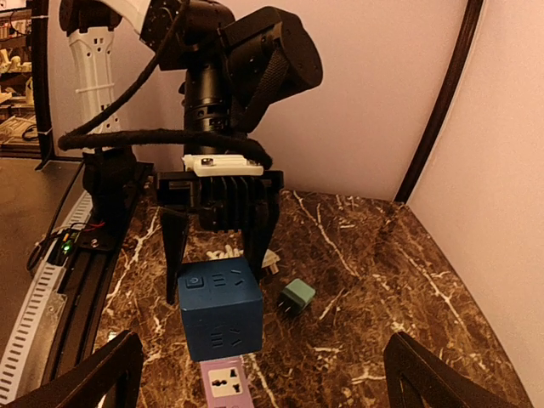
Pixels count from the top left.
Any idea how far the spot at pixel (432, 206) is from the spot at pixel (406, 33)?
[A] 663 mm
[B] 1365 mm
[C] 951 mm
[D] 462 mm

[D] 462 mm

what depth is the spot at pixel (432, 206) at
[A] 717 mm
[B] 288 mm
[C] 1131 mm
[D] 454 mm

[A] 717 mm

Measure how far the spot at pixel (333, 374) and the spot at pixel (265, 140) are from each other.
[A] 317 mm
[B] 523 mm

[B] 523 mm

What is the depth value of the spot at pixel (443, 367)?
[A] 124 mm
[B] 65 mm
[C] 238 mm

[B] 65 mm

